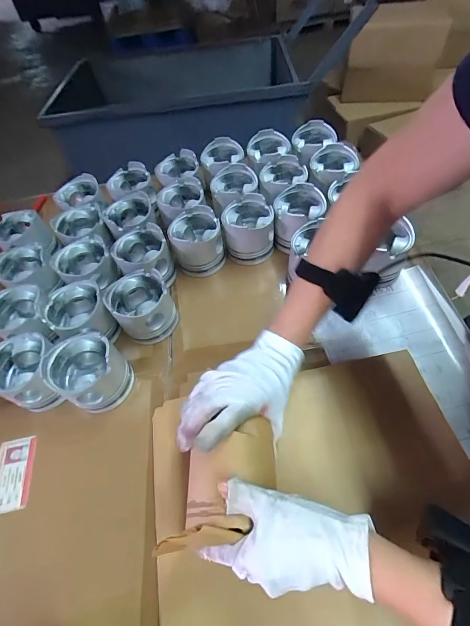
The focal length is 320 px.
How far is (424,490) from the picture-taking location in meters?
0.378

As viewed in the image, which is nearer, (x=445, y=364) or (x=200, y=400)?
(x=200, y=400)

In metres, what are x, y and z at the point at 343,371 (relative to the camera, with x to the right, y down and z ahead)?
(0.154, 0.084, 0.459)

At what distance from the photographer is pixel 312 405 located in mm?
447

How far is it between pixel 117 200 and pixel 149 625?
2.222 feet

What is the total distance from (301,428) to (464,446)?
0.201 m

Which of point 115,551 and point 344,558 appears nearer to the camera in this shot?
point 344,558

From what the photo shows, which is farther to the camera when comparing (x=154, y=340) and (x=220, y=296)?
(x=220, y=296)

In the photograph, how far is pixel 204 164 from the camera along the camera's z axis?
0.694 metres

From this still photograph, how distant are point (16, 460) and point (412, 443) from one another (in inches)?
21.22

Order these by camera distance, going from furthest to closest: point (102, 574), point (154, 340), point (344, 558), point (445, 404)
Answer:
point (154, 340) > point (445, 404) > point (102, 574) > point (344, 558)

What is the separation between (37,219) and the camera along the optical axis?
2.120ft

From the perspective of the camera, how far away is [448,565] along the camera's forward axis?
0.245m

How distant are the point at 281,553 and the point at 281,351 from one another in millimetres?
205

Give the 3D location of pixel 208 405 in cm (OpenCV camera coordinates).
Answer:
(-2.9, 10.1, 35.2)

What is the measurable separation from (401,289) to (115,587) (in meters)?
0.577

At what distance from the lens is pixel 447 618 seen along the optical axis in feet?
0.706

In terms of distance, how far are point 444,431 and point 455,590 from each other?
227 millimetres

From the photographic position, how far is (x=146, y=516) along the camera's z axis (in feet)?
1.351

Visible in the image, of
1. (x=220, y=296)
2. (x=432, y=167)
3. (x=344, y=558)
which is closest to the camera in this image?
(x=344, y=558)

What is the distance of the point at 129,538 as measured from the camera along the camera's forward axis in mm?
399

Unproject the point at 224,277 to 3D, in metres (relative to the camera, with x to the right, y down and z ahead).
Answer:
(-0.023, -0.076, 0.692)

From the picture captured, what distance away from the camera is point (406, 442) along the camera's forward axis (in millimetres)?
414
